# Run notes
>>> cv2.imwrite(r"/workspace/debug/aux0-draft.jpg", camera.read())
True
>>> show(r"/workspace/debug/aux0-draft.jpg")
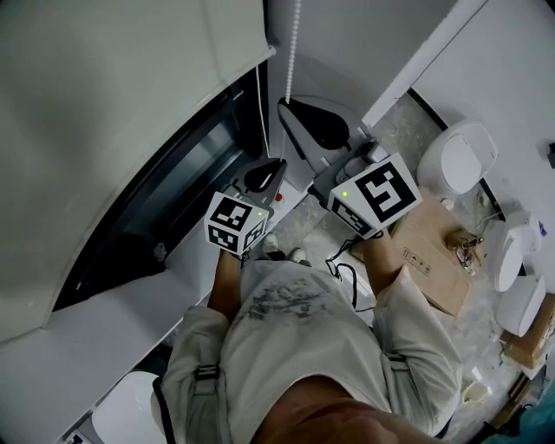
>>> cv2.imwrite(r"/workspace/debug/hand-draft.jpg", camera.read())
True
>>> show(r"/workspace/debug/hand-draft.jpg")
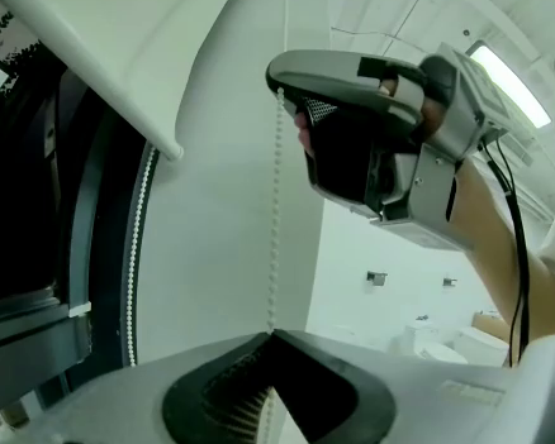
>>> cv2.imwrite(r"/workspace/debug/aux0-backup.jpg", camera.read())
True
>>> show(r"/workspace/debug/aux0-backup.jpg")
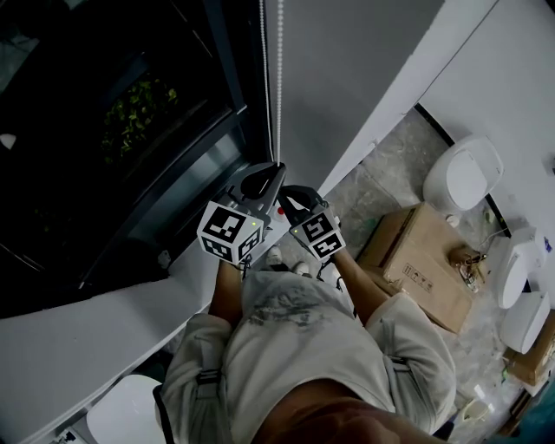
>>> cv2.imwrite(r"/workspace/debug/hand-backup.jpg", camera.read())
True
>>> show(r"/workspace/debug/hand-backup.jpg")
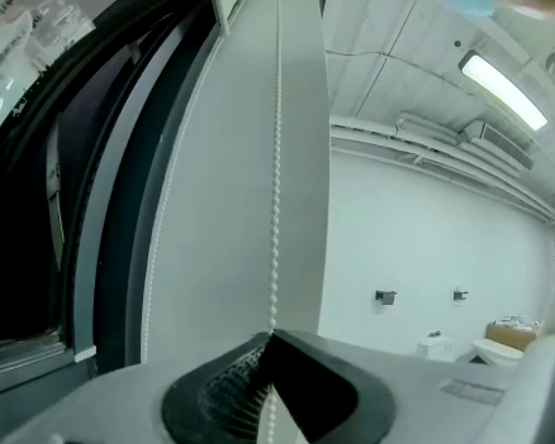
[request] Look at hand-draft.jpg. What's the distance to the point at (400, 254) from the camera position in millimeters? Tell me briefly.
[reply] Roughly 1787 mm from the viewpoint.
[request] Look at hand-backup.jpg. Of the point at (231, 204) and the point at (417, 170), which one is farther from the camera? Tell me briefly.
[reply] It would be the point at (417, 170).
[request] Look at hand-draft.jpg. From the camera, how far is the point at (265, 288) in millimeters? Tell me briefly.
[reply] It's roughly 220 mm from the lens.
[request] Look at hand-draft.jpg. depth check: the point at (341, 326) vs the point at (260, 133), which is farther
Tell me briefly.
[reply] I think the point at (341, 326).
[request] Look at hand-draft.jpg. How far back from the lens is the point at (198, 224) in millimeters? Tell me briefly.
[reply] Maybe 223 mm.
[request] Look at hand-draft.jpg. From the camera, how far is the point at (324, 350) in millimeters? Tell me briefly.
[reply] 75 mm, roughly.
